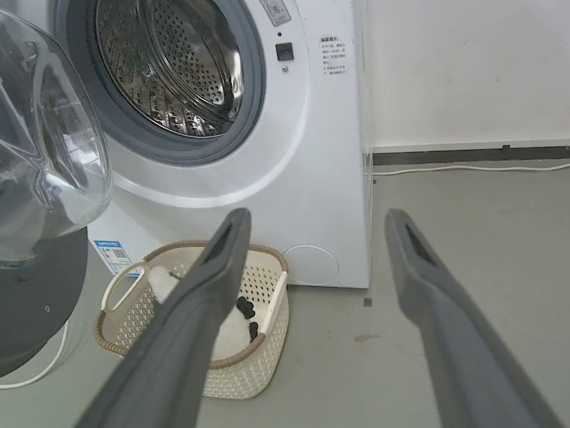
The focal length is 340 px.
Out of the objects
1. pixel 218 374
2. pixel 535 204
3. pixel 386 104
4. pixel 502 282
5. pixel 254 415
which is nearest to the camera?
pixel 218 374

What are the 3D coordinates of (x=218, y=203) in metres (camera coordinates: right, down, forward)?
(-0.120, -0.021, 0.623)

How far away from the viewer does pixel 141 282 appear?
66.1 centimetres

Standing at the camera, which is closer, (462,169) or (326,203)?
(326,203)

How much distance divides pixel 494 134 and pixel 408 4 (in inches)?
17.60

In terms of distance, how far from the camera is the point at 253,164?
569 mm

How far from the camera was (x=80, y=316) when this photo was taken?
2.605ft

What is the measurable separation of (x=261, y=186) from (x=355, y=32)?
0.278 m

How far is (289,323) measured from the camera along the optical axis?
26.84 inches

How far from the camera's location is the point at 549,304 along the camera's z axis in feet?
1.957

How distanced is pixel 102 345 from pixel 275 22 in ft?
1.724

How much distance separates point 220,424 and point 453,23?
1.000 m

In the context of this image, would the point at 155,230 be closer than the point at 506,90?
Yes

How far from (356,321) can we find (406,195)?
0.444m

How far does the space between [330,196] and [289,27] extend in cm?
25.4

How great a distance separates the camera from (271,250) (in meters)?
0.625

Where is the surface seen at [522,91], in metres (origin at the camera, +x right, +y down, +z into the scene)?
(0.643, -0.332, 0.854)

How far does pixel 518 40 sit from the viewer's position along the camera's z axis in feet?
2.579

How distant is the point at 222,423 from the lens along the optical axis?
1.823ft

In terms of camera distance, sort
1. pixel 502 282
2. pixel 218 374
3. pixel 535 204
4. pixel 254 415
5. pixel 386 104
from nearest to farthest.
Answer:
1. pixel 218 374
2. pixel 254 415
3. pixel 502 282
4. pixel 535 204
5. pixel 386 104

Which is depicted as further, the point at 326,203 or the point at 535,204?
the point at 535,204

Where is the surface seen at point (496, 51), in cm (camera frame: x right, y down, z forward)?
(54.5, -42.0, 81.1)

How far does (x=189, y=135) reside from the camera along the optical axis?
62.0 centimetres
